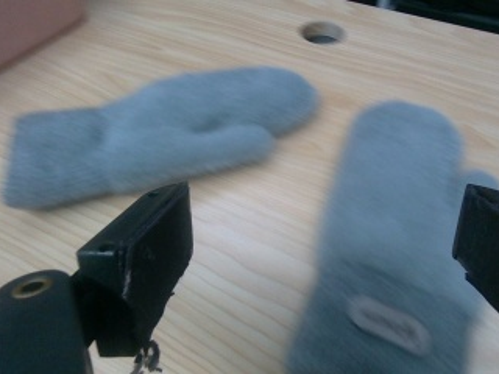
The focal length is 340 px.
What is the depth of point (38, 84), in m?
0.313
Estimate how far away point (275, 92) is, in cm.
26.6
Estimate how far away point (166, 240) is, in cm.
7.9
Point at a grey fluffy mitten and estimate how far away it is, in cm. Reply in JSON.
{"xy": [197, 125], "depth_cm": 24.2}
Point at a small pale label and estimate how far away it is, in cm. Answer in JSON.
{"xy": [382, 321], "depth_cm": 15.9}
